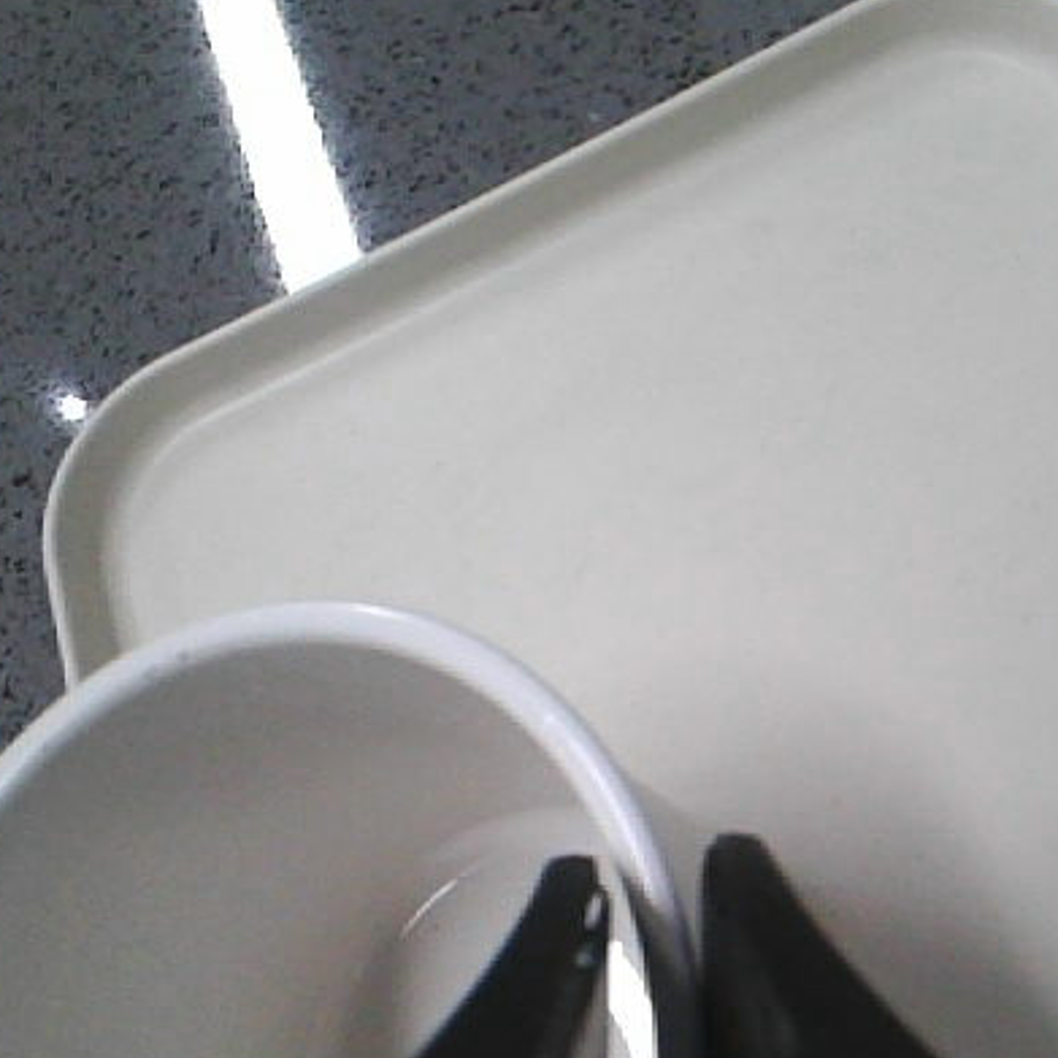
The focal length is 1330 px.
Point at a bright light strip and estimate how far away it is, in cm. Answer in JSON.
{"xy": [301, 198], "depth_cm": 29.4}
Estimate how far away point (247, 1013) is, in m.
0.17
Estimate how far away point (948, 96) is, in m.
0.26
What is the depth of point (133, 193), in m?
0.31
